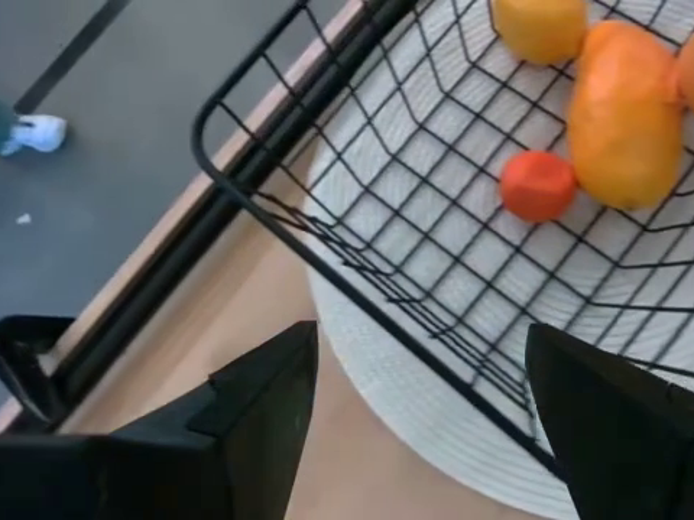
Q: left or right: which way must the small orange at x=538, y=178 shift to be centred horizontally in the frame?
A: left
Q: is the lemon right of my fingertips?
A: Yep.
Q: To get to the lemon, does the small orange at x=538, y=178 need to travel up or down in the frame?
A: up
